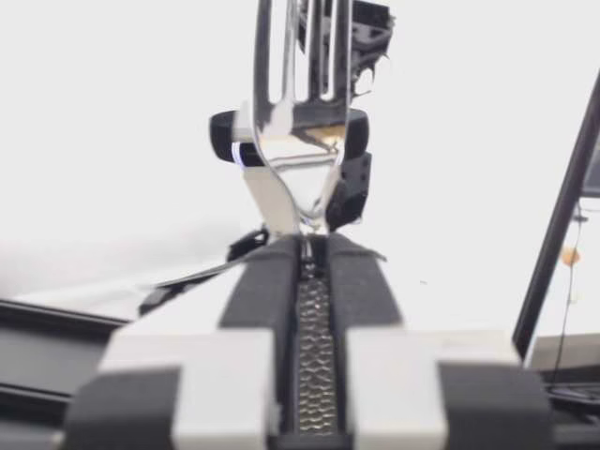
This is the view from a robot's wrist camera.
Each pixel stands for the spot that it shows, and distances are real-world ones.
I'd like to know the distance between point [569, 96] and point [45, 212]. 67.3 cm.
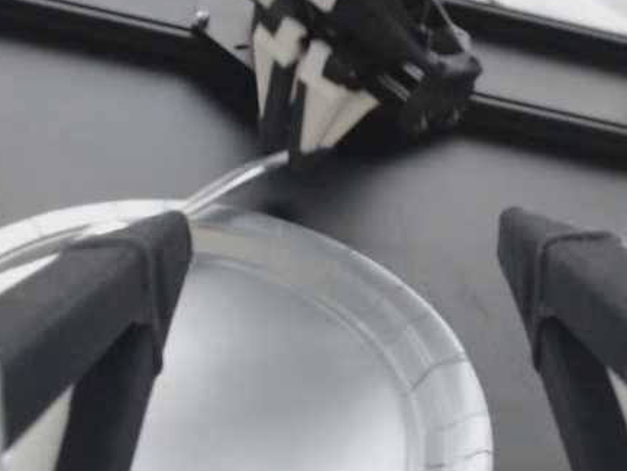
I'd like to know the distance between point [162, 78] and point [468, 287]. 23.8 cm.
